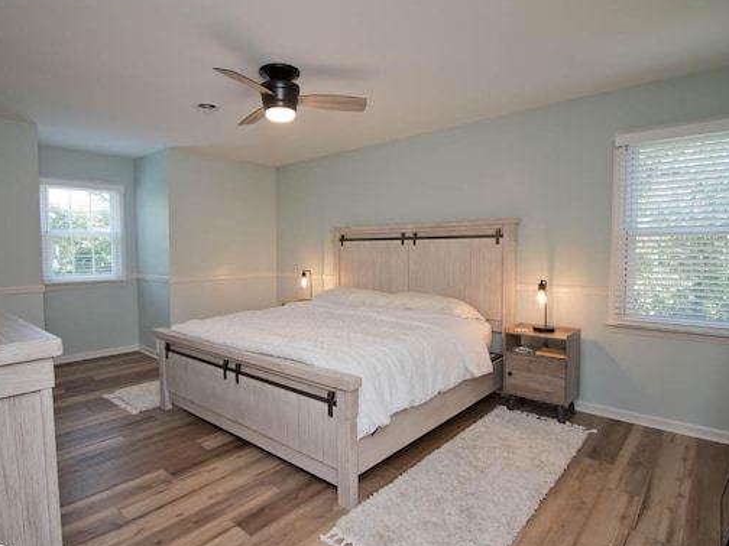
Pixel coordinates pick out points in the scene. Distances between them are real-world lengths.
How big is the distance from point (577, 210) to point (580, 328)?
3.22 ft

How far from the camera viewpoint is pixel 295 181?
19.2 feet

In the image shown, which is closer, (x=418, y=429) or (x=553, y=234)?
(x=418, y=429)

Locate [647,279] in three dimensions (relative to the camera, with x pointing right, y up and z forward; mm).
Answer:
(2141, -47, 3368)

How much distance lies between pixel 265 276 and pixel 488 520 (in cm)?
456

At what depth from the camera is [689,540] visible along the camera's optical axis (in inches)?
83.1

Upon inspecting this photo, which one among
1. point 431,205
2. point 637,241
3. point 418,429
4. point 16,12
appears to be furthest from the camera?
point 431,205

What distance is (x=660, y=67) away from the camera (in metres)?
3.00

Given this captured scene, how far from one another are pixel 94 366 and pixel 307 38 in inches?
175

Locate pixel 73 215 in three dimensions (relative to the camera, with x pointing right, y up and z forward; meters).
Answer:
(-3.58, 0.70, 4.99)

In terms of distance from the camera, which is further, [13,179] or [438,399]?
[13,179]

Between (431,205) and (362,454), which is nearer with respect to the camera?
(362,454)

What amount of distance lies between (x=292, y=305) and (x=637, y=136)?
3.33 m

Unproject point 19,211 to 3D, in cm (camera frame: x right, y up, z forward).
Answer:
(-339, 60, 396)

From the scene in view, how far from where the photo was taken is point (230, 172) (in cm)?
555

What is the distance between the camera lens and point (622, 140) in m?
3.36

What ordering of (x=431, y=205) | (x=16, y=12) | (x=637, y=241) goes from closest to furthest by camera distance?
(x=16, y=12) → (x=637, y=241) → (x=431, y=205)

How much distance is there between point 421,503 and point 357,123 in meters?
3.24

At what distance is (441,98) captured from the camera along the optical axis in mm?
3469

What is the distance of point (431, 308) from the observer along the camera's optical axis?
395 centimetres

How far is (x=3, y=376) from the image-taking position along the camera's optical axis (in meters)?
1.00

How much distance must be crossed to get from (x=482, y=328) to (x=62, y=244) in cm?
488

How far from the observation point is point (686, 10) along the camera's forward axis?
229 cm
